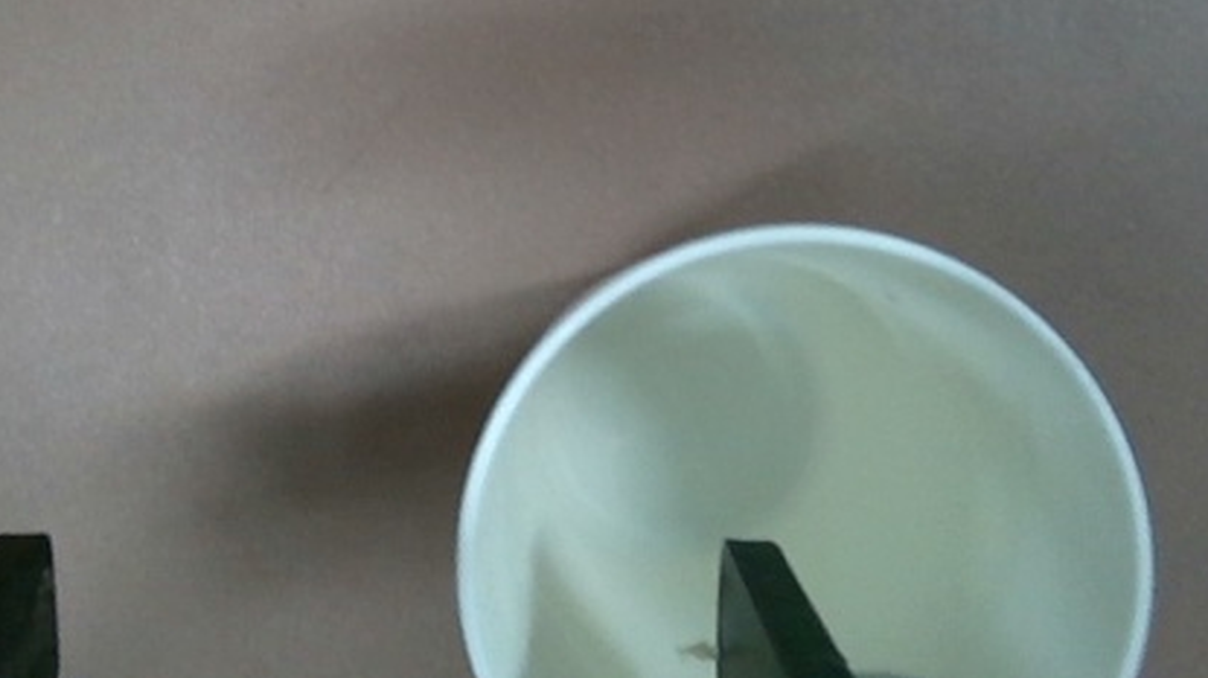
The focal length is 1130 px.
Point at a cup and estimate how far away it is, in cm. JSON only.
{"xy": [828, 394], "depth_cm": 20.6}
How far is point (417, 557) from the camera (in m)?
0.21
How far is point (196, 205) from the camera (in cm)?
21.0
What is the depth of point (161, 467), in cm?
21.1
